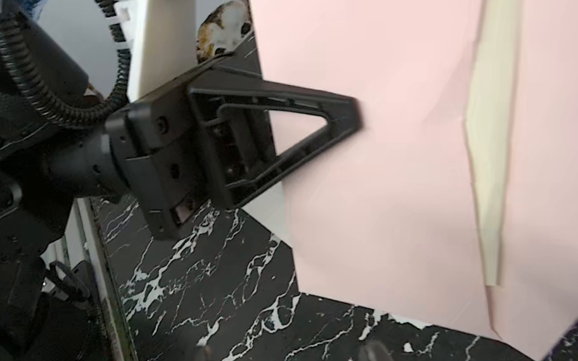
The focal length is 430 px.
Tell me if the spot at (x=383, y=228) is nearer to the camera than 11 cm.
no
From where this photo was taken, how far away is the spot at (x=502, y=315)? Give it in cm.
19.9
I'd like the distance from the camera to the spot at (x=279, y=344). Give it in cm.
36.3
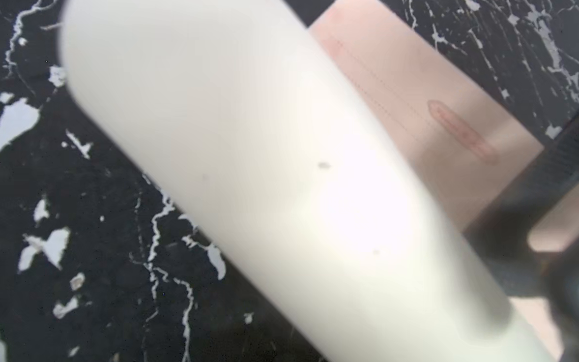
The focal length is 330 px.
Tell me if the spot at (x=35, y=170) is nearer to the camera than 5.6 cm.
no
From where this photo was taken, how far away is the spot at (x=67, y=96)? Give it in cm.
12.6
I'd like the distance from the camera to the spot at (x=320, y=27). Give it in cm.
14.7
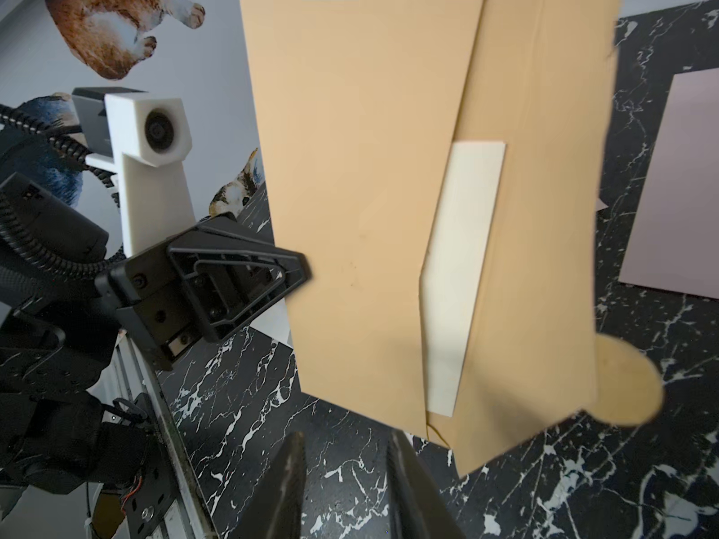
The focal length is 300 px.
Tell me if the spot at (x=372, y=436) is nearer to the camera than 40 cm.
yes
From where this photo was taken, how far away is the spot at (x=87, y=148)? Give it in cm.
15.9
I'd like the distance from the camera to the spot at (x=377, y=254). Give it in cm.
13.8
